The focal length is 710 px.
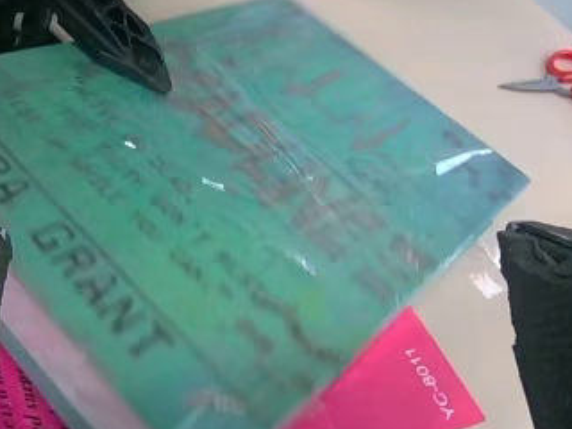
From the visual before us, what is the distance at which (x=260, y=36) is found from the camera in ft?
1.113

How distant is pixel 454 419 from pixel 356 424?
0.042 m

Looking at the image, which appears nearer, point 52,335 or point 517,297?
point 517,297

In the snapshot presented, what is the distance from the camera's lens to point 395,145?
32.0cm

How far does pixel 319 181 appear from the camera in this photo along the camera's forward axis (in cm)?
27.8

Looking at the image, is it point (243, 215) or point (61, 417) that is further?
point (243, 215)

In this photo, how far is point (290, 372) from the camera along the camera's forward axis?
0.208 m

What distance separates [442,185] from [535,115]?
0.248 metres

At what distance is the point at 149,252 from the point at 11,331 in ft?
0.155

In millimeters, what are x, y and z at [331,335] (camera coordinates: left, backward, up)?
(-13, -225, -37)

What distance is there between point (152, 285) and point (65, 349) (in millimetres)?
34

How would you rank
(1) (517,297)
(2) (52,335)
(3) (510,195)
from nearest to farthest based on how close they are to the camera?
(1) (517,297)
(2) (52,335)
(3) (510,195)

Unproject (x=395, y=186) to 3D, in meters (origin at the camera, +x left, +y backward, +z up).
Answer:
(-0.044, -0.297, 0.012)

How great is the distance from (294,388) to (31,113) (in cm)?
12.8

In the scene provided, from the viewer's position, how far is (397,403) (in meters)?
0.244

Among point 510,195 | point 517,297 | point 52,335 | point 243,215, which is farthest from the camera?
point 510,195

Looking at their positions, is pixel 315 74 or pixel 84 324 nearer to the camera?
pixel 84 324

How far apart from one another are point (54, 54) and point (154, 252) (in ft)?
0.328

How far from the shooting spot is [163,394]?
18.6 cm

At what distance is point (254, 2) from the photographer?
1.185ft

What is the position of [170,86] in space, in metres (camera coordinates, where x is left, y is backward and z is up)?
(0.046, -0.277, 0.051)

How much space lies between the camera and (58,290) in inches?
7.58

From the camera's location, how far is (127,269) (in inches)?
8.17
